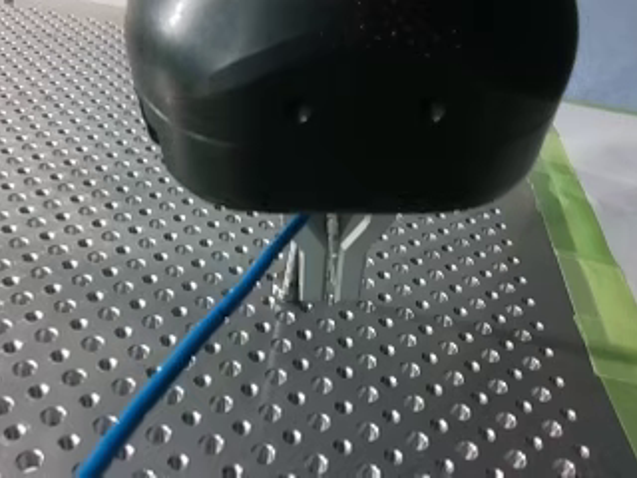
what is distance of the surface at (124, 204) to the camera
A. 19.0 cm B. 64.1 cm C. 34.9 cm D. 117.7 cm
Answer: C
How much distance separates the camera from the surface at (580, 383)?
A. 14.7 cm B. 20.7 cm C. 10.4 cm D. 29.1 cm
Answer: D
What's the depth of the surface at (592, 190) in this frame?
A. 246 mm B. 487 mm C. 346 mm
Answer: B
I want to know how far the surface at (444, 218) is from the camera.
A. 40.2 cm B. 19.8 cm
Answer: A
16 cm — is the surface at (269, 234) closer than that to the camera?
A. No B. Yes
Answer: A
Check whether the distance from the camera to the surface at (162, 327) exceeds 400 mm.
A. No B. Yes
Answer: A
